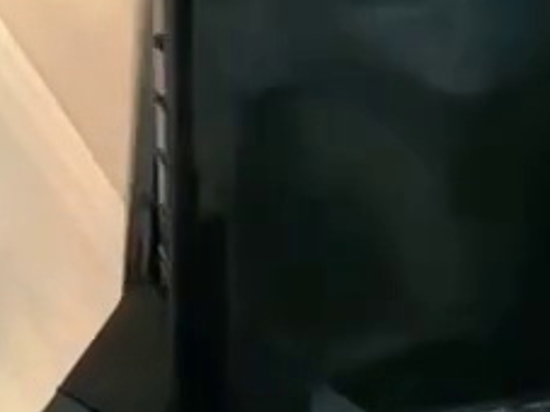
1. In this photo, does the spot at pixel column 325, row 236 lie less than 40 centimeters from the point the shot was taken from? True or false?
True.
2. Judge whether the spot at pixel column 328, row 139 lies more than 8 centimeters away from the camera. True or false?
True.
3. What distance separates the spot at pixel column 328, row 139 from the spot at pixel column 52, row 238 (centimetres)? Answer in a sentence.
Going straight from the spot at pixel column 328, row 139 to the spot at pixel column 52, row 238 covers 6.7 centimeters.
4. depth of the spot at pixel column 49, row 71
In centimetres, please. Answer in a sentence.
From where the picture was taken, the spot at pixel column 49, row 71 is about 18.1 centimeters away.
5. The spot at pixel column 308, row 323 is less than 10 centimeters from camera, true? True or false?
False.
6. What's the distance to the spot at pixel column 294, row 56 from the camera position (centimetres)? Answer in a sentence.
The spot at pixel column 294, row 56 is at a depth of 17.3 centimeters.
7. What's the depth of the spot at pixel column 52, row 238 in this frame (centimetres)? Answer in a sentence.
From the lens, the spot at pixel column 52, row 238 is about 18.2 centimeters away.
